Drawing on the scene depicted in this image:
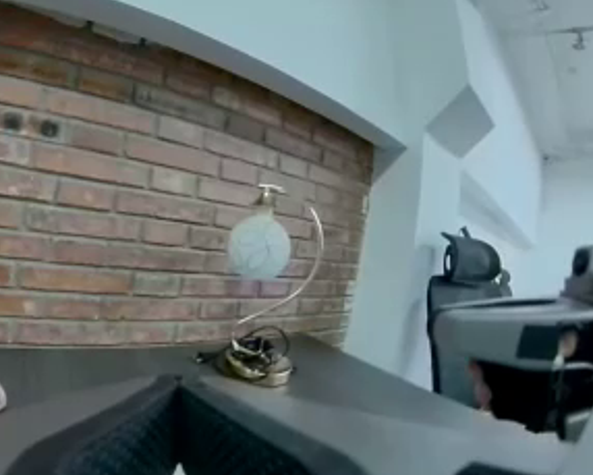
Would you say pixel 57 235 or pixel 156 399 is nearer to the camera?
pixel 156 399

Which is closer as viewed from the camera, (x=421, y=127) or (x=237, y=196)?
(x=237, y=196)

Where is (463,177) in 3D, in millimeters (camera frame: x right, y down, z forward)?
(875, -295, 1648)

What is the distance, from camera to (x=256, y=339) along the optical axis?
0.720 meters

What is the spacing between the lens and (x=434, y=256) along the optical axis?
1.212 metres

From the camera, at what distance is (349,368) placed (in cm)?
81.0

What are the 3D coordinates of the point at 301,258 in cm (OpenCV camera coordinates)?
(1.7, 6.3, 97.6)

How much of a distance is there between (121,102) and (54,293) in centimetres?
42.0

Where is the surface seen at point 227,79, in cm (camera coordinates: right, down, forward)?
(-15.3, -39.4, 71.5)

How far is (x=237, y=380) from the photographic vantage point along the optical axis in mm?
610

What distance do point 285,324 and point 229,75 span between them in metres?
0.723

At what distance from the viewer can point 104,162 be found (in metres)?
0.523

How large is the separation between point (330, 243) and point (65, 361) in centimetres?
84.5

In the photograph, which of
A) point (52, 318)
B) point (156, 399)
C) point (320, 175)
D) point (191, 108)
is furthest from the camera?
point (320, 175)

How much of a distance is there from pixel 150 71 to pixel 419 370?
4.467ft

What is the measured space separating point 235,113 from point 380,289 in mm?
782

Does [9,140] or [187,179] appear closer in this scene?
[9,140]

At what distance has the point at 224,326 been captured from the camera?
0.793 m

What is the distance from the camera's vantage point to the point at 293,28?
68.4 centimetres

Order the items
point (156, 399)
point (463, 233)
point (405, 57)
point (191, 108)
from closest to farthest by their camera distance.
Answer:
point (156, 399), point (191, 108), point (405, 57), point (463, 233)

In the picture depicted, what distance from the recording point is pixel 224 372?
626 millimetres

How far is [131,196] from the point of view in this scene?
573 millimetres

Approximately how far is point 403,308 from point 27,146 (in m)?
1.157
